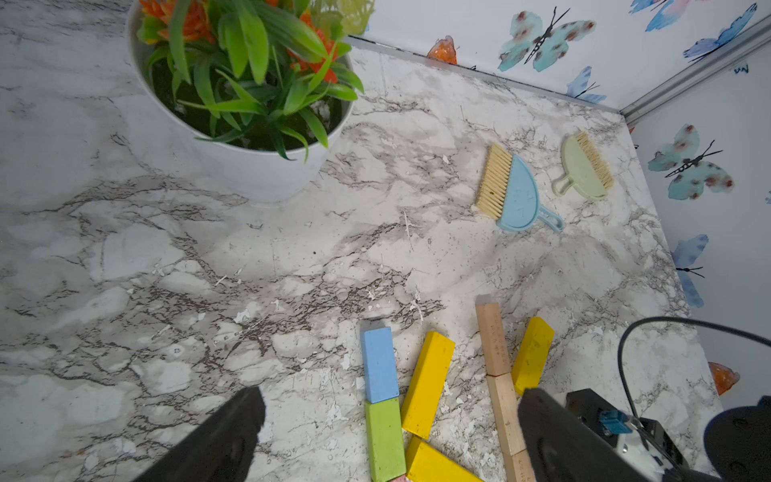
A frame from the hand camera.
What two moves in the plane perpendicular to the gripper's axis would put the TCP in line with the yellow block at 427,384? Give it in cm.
Right: 3.8 cm, down: 14.8 cm

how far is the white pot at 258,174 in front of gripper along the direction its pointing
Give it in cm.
Approx. 12.2 cm

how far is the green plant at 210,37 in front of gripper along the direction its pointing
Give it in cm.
Approx. 9.6 cm

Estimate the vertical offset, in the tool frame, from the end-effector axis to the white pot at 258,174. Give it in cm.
Up: 4.5 cm

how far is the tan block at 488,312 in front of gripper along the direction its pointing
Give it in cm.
Approx. 19.0 cm

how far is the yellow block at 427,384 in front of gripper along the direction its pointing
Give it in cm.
Approx. 12.0 cm

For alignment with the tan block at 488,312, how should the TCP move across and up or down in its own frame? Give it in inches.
Right: 4.6 in, down: 4.8 in

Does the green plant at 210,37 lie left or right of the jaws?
Left

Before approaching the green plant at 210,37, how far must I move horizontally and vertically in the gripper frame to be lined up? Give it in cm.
Left: 8.6 cm, up: 11.3 cm

